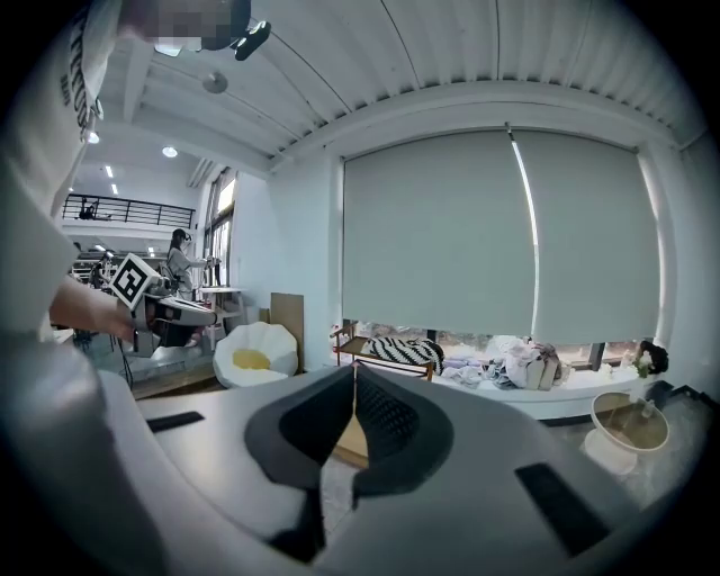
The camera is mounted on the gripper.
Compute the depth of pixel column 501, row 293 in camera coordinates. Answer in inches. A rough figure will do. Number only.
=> 42
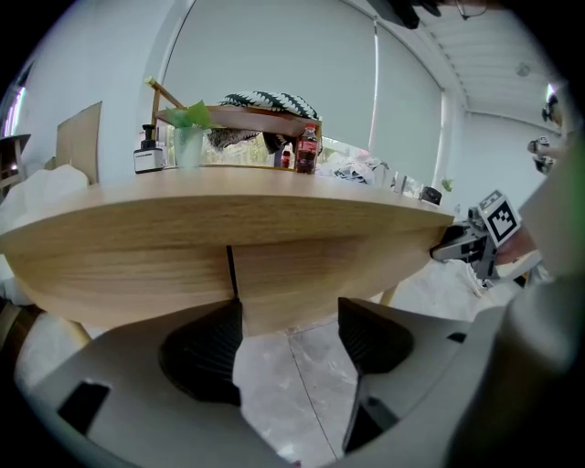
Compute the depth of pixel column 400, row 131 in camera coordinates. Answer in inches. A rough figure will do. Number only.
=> 44
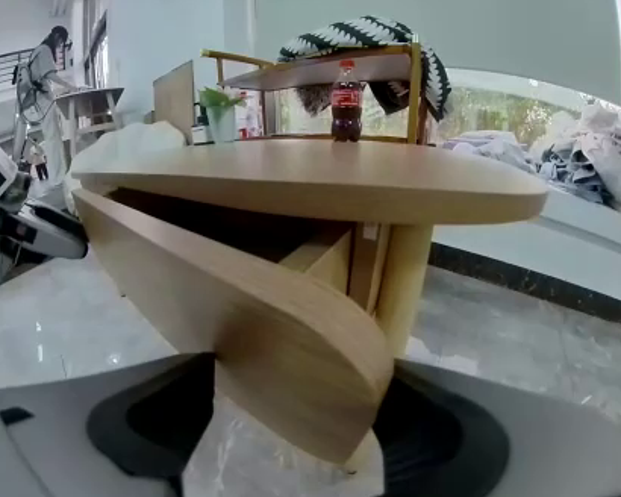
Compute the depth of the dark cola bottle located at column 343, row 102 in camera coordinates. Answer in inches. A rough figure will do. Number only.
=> 15
